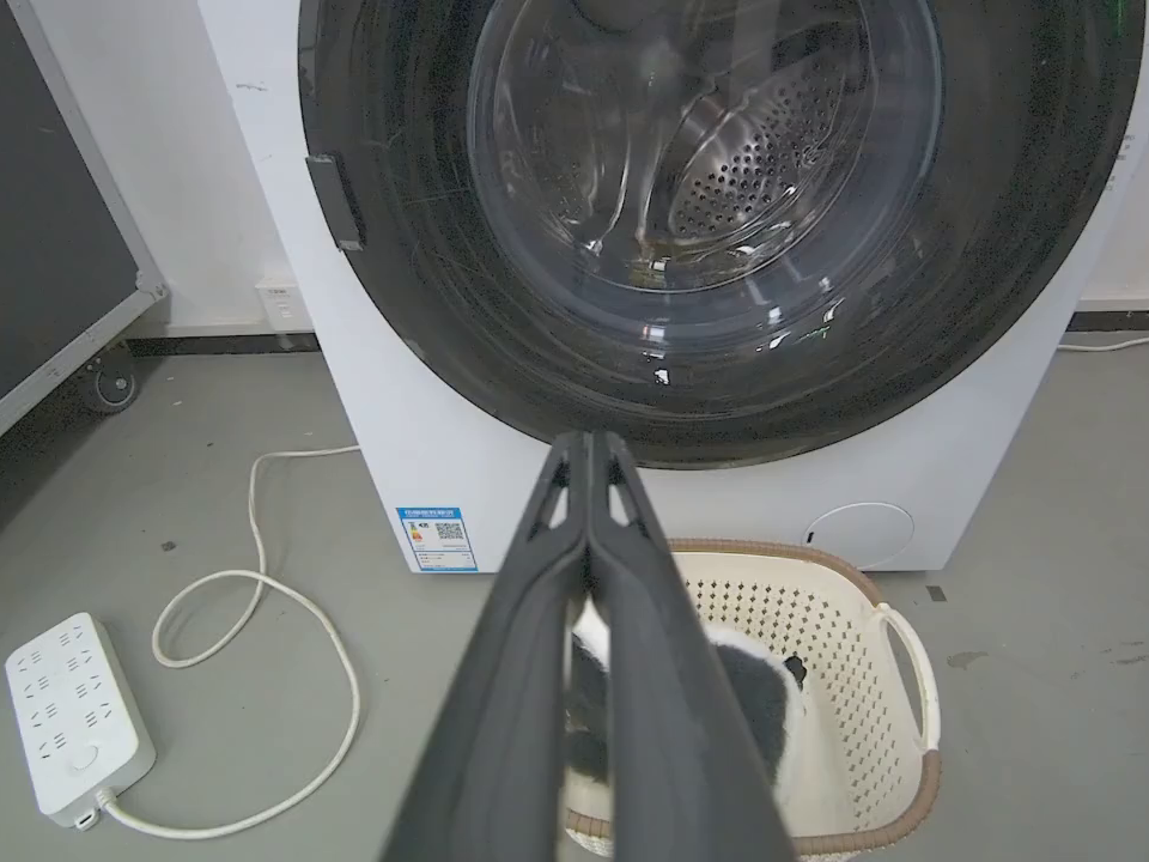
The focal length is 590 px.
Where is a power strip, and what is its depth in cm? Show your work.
Position in the image: (90, 752)
Edges: (23, 745), (133, 700)
Size in pixels = sqrt((133 - 23)**2 + (745 - 700)**2) = 119 px
Actual size ~ 10.8 cm
Depth = focal length * actual size / size in pixels = 590 * 10.8 / 119 = 53.5 cm
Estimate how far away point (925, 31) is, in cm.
34.2
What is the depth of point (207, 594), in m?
0.710
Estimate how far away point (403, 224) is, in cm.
39.4
